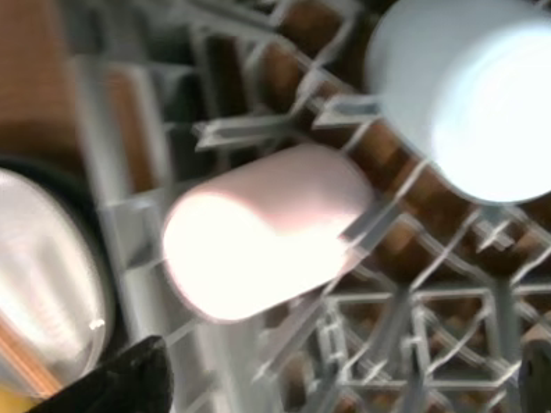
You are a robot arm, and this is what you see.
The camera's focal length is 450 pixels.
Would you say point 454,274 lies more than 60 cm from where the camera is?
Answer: no
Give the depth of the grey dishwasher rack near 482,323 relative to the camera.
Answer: About 23.8 cm from the camera.
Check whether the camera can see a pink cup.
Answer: yes
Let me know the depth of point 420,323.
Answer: The depth is 24.8 cm.
